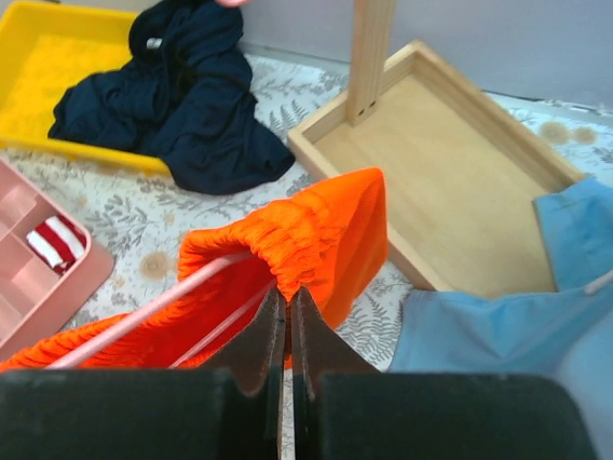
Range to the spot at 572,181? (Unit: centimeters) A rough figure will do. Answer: 53 centimeters
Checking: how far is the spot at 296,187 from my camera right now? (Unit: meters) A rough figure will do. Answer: 0.59 meters
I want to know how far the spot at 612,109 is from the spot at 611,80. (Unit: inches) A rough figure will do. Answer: 2 inches
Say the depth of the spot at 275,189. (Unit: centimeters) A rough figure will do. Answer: 59 centimeters
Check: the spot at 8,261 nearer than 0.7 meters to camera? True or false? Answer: true
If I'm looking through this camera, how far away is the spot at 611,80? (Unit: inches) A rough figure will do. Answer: 23 inches
